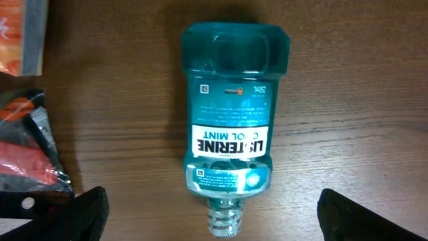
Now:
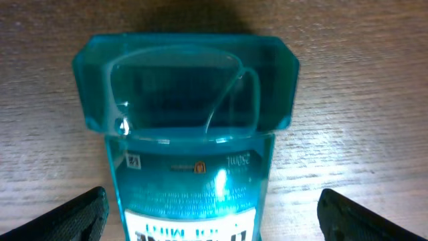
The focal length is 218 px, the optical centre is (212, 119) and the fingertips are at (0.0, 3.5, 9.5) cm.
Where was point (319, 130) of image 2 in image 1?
[305, 90]
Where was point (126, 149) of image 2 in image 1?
[202, 82]
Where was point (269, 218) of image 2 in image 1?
[276, 155]
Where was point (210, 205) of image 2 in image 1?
[244, 117]
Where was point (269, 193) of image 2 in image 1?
[275, 134]
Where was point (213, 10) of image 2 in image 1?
[244, 18]
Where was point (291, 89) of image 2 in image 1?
[286, 53]
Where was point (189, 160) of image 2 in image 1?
[234, 86]
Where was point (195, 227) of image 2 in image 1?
[234, 132]
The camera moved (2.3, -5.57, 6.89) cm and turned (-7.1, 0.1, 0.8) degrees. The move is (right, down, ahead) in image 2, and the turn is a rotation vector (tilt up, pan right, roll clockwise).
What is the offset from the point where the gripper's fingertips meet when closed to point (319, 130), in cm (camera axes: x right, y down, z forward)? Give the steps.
Same point in image 1: (305, 90)
Lens distortion: small
Corrected for the turn = (305, 90) rotated by (7.1, -0.1, -0.8) degrees = (306, 61)
Parallax in y = 61 - 130 = -69 px
Pixels from centre = 61 - 119 = -58 px
Depth = (focal length × move down - pixels from centre × move ahead) / parallax = (218 × (-5.57) - (-58) × 6.89) / (-69) = (-1214.26 - (-399.62)) / (-69) = -814.64 / (-69) = 11.8 cm
Right of the camera = (x - centre x) × depth / focal length = (319 - 212) × 11.8 / 218 = 5.8 cm
Down from the camera = (y - centre y) × depth / focal length = (130 - 119) × 11.8 / 218 = 0.6 cm
Offset = (right, down, depth) - fingertips = (5.8, 0.6, 11.8) - (0.0, 3.5, 9.5) = (5.8, -2.9, 2.3) cm
Between the fingers? no
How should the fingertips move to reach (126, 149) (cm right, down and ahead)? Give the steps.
Same point in image 1: (202, 82)
Lens distortion: small
Corrected for the turn = (202, 82) rotated by (7.1, -0.1, -0.8) degrees = (201, 54)
Parallax in y = 54 - 149 = -95 px
Pixels from centre = 54 - 119 = -65 px
Depth = (focal length × move down - pixels from centre × move ahead) / parallax = (218 × (-5.57) - (-65) × 6.89) / (-95) = (-1214.26 - (-447.85)) / (-95) = -766.41 / (-95) = 8.1 cm
Right of the camera = (x - centre x) × depth / focal length = (126 - 212) × 8.1 / 218 = -3.2 cm
Down from the camera = (y - centre y) × depth / focal length = (149 - 119) × 8.1 / 218 = 1.1 cm
Offset = (right, down, depth) - fingertips = (-3.2, 1.1, 8.1) - (0.0, 3.5, 9.5) = (-3.2, -2.4, -1.4) cm
Between the fingers? no
